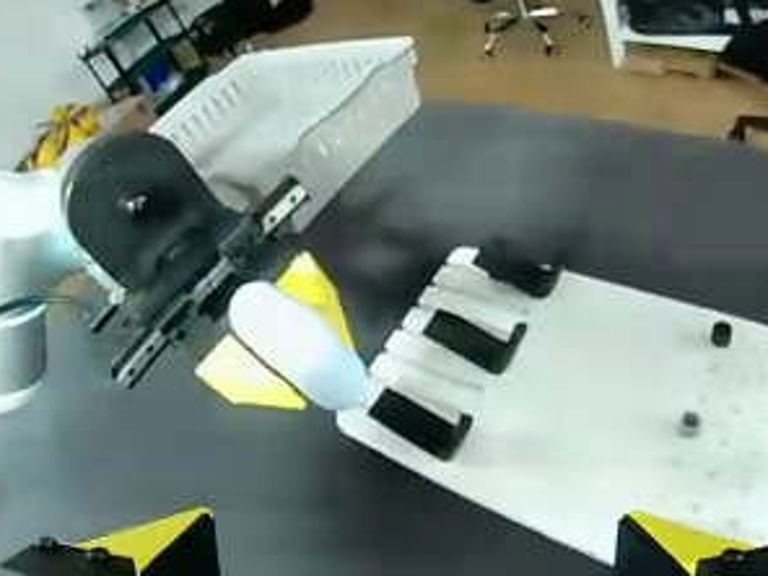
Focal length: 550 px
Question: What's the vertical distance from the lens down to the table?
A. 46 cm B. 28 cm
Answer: B. 28 cm

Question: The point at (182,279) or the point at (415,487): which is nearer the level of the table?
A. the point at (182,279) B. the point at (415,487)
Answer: B. the point at (415,487)

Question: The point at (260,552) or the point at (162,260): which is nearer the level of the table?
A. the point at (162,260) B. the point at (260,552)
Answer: B. the point at (260,552)

